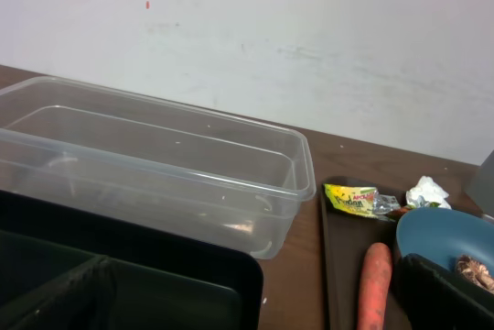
How far is the orange carrot at (377, 269) from my fingertips? I need it in mm.
Answer: 244
